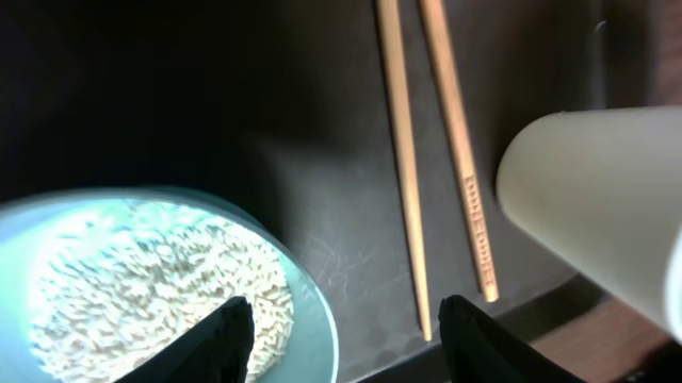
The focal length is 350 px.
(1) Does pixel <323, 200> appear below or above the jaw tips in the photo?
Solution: above
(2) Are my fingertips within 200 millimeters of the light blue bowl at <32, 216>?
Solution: yes
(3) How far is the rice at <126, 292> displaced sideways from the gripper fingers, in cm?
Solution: 7.9 centimeters to the left
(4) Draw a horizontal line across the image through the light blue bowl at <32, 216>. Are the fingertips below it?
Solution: yes
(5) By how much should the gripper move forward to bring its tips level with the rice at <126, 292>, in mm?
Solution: ~27 millimeters
